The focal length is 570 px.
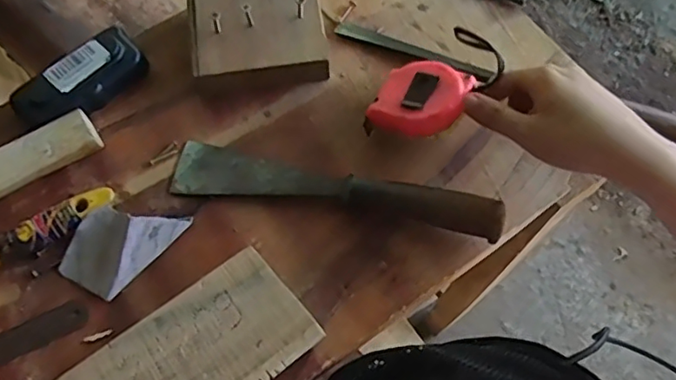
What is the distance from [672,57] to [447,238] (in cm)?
142.2

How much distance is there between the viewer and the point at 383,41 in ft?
1.62

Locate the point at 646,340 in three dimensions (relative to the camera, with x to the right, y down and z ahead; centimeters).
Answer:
(69.3, 33.9, 129.1)

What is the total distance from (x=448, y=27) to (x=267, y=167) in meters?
0.21

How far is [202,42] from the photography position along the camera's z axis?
465 mm

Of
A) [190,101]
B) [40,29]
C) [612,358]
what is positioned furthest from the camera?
[612,358]

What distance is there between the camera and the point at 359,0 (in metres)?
0.52

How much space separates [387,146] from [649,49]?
4.551 ft

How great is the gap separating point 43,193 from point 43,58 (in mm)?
883

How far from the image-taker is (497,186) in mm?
451

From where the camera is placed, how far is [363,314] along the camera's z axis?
1.346 ft

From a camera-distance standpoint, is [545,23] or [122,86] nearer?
[122,86]

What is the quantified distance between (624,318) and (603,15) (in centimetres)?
82.5

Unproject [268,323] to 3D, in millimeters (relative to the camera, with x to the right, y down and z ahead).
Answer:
(-47, 89, 384)

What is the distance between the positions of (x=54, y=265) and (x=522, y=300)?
3.673 feet

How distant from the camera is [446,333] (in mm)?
1261

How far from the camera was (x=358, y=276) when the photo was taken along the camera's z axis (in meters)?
0.42

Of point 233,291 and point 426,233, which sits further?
point 426,233

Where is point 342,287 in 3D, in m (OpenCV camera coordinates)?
(0.003, 0.071, 0.417)

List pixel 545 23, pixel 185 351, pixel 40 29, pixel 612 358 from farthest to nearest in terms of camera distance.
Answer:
pixel 545 23 > pixel 612 358 > pixel 40 29 > pixel 185 351

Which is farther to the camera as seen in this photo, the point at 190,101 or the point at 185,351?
the point at 190,101

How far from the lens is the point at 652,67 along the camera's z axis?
1.52 m

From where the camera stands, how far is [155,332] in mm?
380
